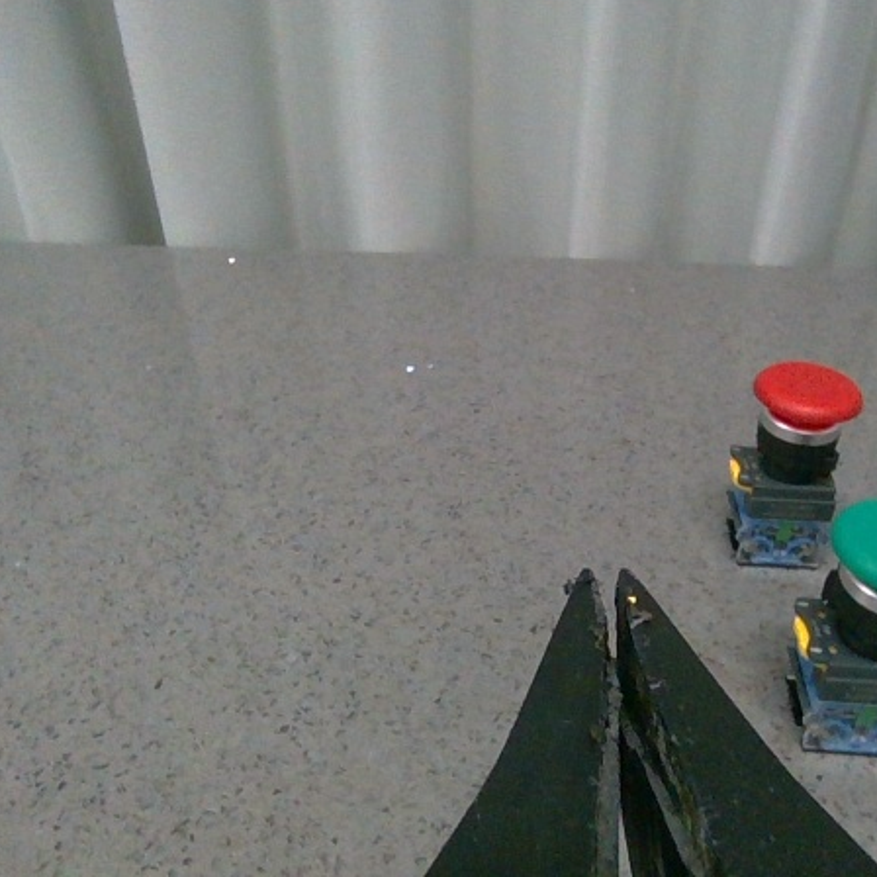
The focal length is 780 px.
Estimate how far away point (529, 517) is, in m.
0.337
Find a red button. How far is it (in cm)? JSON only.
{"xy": [809, 396], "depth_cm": 27.8}
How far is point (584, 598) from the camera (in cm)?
9.1
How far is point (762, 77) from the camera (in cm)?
55.4
